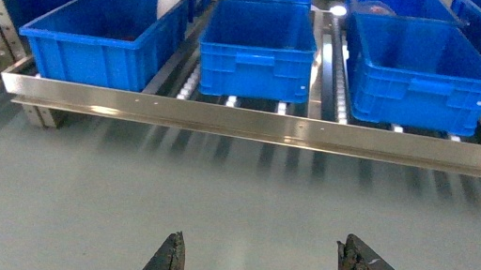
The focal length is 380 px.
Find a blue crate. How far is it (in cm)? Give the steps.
Location: (258, 70)
Edge pixels: (200, 46), (314, 54)
Apparent span = √((314 - 200)² + (54 - 46)²) = 114 px
True span ≈ 30.6 cm
Distance from the camera = focal length × true span / apparent span = 380 × 30.6 / 114 = 102.0 cm
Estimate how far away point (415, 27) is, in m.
1.25
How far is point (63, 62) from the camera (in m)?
1.07
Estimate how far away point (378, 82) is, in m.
0.96
